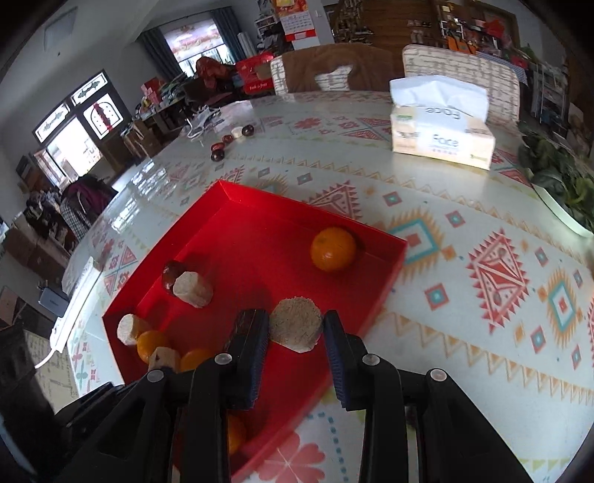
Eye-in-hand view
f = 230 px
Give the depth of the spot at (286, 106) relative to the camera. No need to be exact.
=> roughly 488 mm
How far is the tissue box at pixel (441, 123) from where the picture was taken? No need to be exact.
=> roughly 193 mm
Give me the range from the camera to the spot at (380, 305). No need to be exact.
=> roughly 150 mm
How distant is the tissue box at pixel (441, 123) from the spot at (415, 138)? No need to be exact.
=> roughly 41 mm
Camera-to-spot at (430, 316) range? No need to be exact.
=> roughly 145 mm
